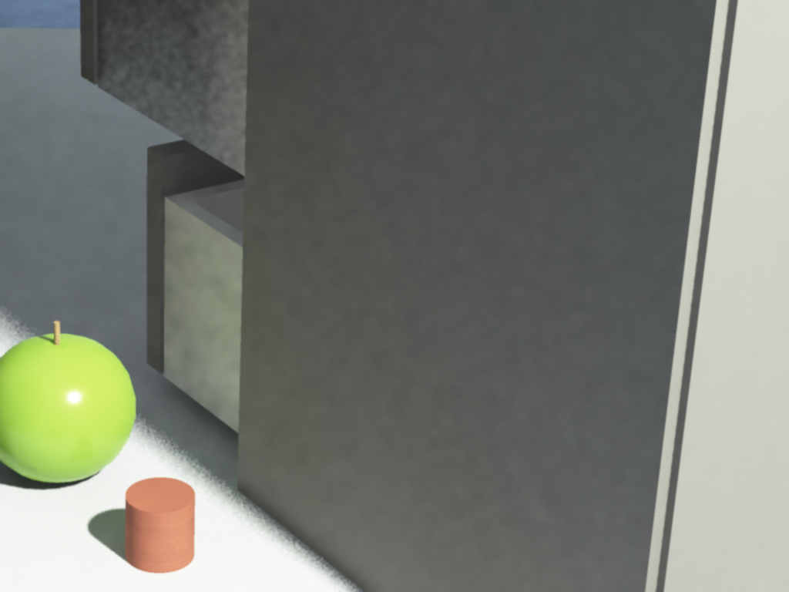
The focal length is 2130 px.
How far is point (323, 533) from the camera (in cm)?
85.1
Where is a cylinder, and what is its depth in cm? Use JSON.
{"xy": [159, 525], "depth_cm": 83.0}
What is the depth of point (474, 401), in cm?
74.7
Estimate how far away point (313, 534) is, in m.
0.857
